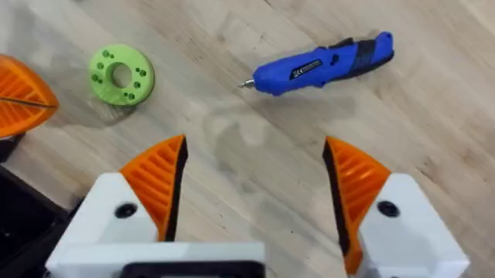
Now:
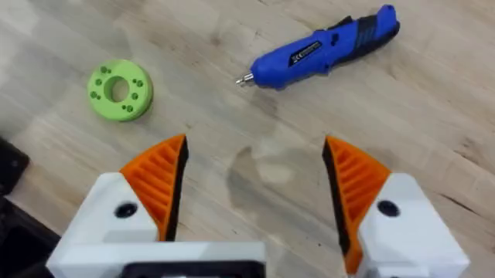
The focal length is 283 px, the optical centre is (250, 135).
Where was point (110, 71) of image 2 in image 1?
[113, 56]
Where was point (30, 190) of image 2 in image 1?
[27, 160]
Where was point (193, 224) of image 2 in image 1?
[184, 206]
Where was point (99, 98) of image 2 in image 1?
[100, 82]
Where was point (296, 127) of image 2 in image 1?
[286, 131]
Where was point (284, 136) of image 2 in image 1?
[274, 138]
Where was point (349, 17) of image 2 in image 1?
[350, 39]
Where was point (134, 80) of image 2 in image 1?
[137, 69]
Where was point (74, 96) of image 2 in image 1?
[73, 74]
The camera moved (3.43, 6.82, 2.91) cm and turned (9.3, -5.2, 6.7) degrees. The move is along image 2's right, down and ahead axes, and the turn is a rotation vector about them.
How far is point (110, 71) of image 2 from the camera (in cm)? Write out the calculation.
Match in image 1: (113, 56)
Lens distortion: small
Without the rotation = (113, 56) rotated by (-9.3, 5.2, -6.7) degrees = (141, 120)
Shift in y = 120 − 71 = 49 px
Pixels from centre = 120 − 135 = -15 px
Depth = (focal length × move down − pixels from centre × move ahead) / shift = (283 × 6.82 − (-15) × 2.91) / 49 = (1930.06 − (-43.65)) / 49 = 1973.71 / 49 = 40.3 cm
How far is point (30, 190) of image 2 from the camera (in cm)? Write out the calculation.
Match in image 1: (27, 160)
Lens distortion: small
Without the rotation = (27, 160) rotated by (-9.3, 5.2, -6.7) degrees = (66, 228)
Shift in y = 228 − 190 = 38 px
Pixels from centre = 228 − 135 = 93 px
Depth = (focal length × move down − pixels from centre × move ahead) / shift = (283 × 6.82 − 93 × 2.91) / 38 = (1930.06 − 270.63) / 38 = 1659.43 / 38 = 43.7 cm
